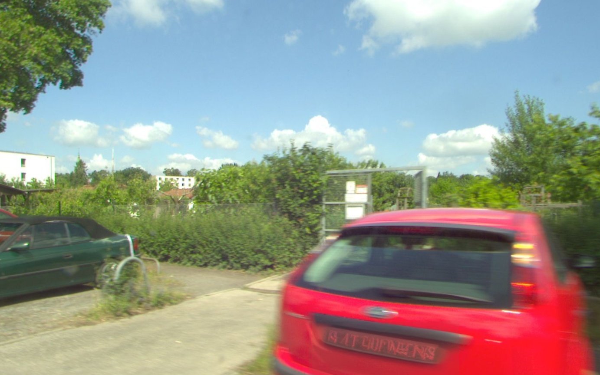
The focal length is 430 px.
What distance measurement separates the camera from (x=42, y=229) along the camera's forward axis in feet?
25.6

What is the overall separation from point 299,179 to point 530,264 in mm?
8760

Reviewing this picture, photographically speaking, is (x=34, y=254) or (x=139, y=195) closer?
(x=34, y=254)

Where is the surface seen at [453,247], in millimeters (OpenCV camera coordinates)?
(855, 325, 2404)

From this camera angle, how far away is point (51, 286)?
6952 mm

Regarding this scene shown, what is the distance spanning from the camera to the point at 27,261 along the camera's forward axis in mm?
6552

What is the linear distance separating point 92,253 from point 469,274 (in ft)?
21.1

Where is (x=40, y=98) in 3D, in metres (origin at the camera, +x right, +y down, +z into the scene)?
(-5.40, -1.77, 8.75)

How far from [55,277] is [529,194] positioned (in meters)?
19.8

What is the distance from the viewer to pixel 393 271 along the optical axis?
3880 millimetres

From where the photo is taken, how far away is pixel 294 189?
11.2 m

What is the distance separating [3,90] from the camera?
8019mm

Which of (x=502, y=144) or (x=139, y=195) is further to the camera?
(x=502, y=144)

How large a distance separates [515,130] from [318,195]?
2001cm

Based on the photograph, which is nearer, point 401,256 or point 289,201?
point 401,256

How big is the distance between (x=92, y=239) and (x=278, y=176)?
485 centimetres

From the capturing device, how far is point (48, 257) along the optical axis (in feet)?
22.5

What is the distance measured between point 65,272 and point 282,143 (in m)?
10.6

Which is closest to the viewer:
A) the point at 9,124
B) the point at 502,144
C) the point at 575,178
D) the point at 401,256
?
the point at 401,256

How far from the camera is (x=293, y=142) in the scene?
1639cm

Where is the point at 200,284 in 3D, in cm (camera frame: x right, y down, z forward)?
(-204, 190, 860)

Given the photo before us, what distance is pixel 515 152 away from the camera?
27.3 m

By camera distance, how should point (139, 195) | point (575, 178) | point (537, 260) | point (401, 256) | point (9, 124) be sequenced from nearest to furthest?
point (537, 260) < point (401, 256) < point (9, 124) < point (575, 178) < point (139, 195)
